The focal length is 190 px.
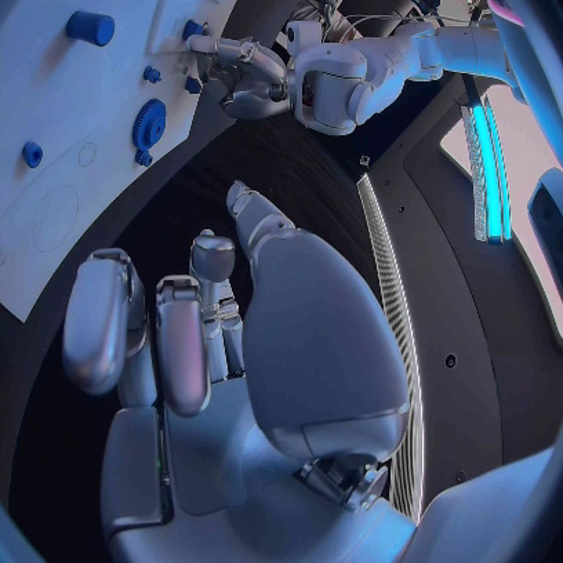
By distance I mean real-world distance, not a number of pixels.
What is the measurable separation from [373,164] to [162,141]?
3.12 metres

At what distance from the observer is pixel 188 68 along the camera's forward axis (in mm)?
177

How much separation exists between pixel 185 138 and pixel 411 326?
68.16 inches

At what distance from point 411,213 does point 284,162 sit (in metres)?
1.46

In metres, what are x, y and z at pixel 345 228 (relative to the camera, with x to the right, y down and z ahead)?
(0.567, -0.364, 1.556)

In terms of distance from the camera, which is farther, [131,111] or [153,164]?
[153,164]

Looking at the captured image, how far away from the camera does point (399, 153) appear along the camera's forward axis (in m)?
2.13

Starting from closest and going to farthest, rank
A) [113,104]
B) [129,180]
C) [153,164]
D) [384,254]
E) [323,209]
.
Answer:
[113,104], [129,180], [153,164], [323,209], [384,254]

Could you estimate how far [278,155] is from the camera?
126.6 centimetres

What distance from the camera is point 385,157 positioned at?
2.34 m

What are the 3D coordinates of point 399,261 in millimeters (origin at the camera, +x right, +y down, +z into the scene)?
(1179, -143, 1658)

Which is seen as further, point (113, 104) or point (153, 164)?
point (153, 164)

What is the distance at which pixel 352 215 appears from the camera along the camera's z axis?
185.3 centimetres

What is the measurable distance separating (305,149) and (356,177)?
130.0 centimetres

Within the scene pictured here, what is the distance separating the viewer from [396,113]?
204.0cm

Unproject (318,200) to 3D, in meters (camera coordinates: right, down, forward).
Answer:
(0.295, -0.502, 1.394)

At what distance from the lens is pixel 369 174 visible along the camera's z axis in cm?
256.0

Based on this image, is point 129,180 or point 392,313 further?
point 392,313

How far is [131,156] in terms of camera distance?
17.9 cm

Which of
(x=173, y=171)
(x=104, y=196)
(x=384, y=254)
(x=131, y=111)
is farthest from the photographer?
(x=384, y=254)

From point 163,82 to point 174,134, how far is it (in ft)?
0.40

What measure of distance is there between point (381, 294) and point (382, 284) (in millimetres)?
94

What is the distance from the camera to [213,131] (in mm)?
478
